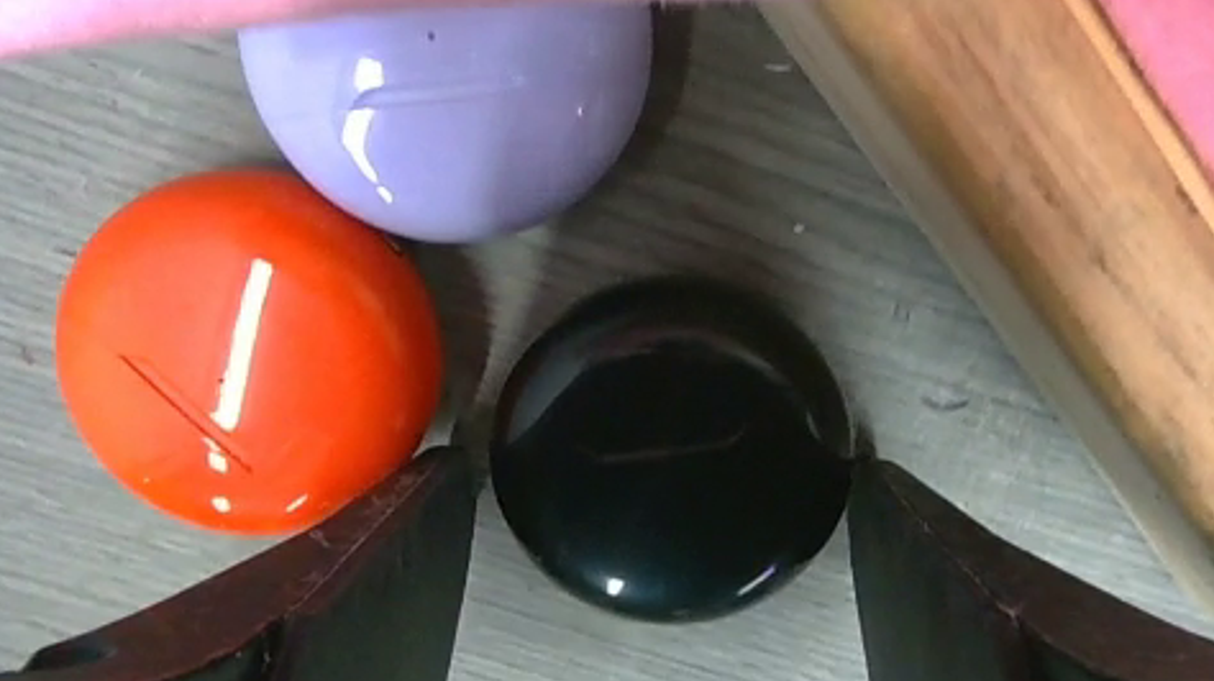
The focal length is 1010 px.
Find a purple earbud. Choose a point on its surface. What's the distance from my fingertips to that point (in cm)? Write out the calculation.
Where the fingertips would meet: pixel (655, 474), depth ≈ 14.9 cm
Purple earbud: pixel (452, 126), depth ≈ 11.5 cm
Forward = object depth − fingertip depth = 11.5 − 14.9 = -3.4 cm
Right of the fingertips ≈ -2.3 cm
Down from the fingertips ≈ -4.4 cm
Distance = √(forward² + right² + down²) = √((-3.4)² + (-2.3)² + (-4.4)²) = 6.0 cm
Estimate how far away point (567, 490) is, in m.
0.130
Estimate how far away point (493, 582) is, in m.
0.157
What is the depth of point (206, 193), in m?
0.123
